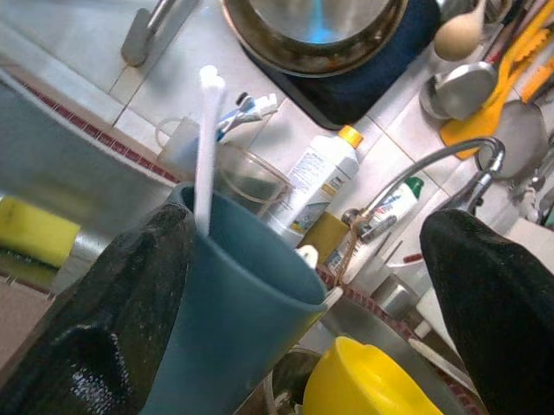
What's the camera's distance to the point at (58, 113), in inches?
17.0
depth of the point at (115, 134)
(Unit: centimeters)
50.5
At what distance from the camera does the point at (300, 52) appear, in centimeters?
50.4
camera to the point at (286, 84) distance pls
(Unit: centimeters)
56.5
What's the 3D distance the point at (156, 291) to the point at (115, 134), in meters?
0.497
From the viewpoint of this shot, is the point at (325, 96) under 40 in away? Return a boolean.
true
